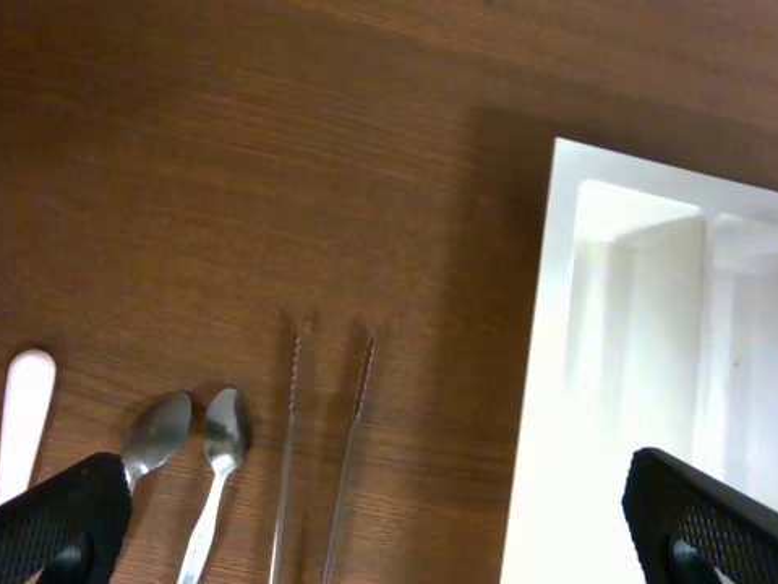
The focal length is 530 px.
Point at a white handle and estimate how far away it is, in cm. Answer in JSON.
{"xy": [31, 370], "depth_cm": 27.1}
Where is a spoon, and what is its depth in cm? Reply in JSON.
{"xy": [226, 432], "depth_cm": 27.5}
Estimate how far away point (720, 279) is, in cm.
32.8
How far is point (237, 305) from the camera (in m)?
0.29
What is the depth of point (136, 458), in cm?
26.1
